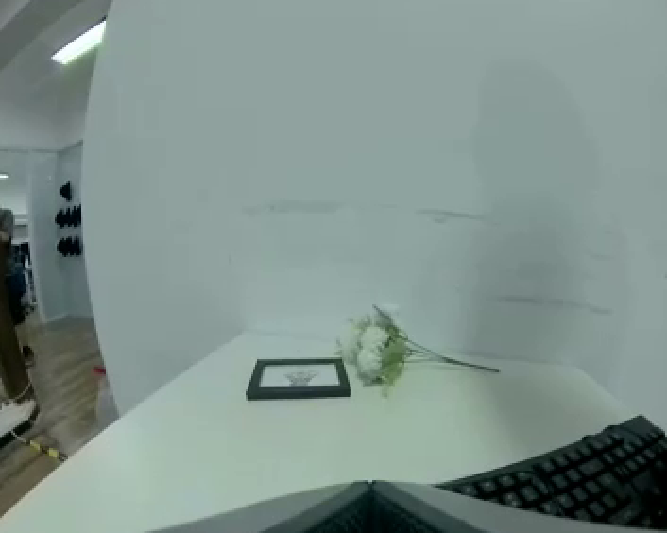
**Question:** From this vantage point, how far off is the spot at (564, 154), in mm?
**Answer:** That's 486 mm.

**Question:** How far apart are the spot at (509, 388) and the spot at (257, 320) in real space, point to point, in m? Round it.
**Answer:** My estimate is 0.56 m.

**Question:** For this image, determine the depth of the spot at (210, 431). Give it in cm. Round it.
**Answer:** Depth: 30 cm.

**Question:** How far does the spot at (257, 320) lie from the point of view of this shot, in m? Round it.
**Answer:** Its depth is about 0.66 m.

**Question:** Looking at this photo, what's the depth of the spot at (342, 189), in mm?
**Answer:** Around 596 mm.

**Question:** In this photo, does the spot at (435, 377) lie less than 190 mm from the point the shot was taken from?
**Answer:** No

